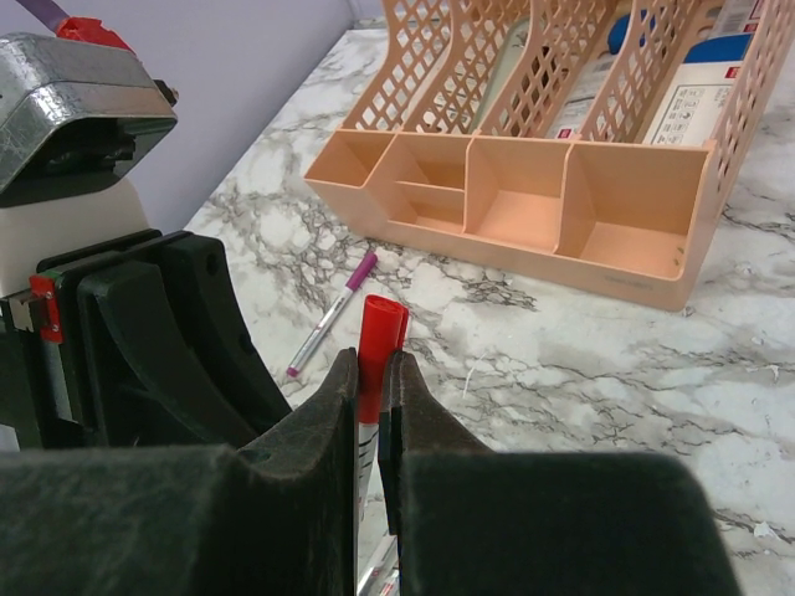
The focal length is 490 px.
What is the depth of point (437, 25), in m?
0.539
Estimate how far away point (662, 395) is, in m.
0.305
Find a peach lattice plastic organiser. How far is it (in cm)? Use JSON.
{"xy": [596, 277], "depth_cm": 33.9}
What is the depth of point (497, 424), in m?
0.347
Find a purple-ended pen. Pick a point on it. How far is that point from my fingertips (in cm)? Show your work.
Where the fingertips would meet: pixel (377, 360), depth ≈ 14.9 cm
Purple-ended pen: pixel (329, 312), depth ≈ 46.8 cm
Ahead = object depth - fingertip depth = 46.8 - 14.9 = 31.9 cm
Right of the fingertips ≈ -6.0 cm
Down from the fingertips ≈ -0.7 cm
Total distance = √(ahead² + right² + down²) = √(31.9² + (-6.0)² + (-0.7)²) = 32.5 cm
